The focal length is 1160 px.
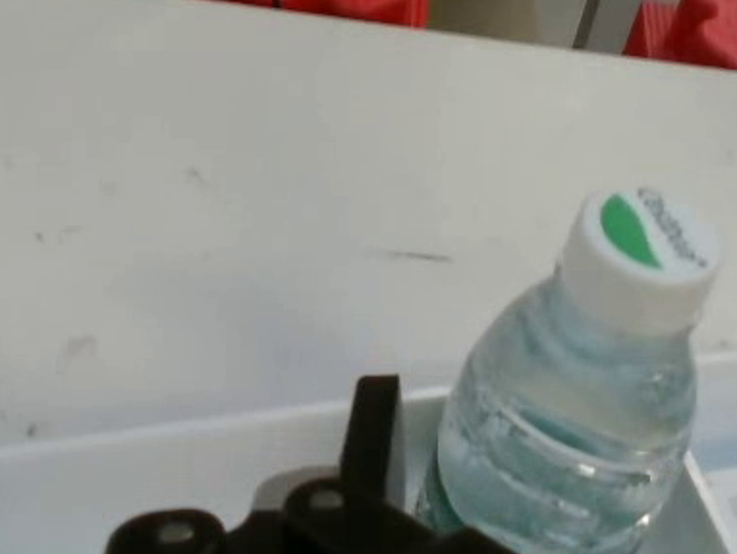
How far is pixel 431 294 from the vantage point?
480 millimetres

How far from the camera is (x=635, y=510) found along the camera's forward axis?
0.276 meters

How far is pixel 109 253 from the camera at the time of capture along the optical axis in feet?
1.557

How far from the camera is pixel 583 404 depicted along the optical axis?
0.852ft

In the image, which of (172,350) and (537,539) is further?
(172,350)

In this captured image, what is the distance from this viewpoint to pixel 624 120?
1.883 ft

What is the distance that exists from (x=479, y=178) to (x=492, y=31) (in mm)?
1058

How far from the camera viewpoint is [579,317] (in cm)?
25.2

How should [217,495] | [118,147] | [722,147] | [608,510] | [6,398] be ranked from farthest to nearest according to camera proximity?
1. [722,147]
2. [118,147]
3. [6,398]
4. [217,495]
5. [608,510]

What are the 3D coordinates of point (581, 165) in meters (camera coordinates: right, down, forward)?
(0.101, -0.053, 0.546)

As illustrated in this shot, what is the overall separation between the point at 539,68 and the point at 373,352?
21.3 cm

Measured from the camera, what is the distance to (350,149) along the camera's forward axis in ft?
1.748

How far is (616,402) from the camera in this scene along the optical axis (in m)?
0.259

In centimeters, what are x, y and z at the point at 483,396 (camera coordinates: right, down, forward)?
(2.7, 2.8, 27.7)

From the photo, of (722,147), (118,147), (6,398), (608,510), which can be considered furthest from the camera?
(722,147)

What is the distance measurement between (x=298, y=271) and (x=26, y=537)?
6.74 inches

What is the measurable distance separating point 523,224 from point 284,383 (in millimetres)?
139

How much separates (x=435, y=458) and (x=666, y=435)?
0.231 feet

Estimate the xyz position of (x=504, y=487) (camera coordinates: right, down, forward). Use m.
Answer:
(0.032, 0.049, 0.277)

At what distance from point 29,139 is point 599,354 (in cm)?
33.3

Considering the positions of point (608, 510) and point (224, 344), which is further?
point (224, 344)

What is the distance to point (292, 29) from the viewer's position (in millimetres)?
589

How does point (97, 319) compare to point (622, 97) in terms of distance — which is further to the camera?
point (622, 97)
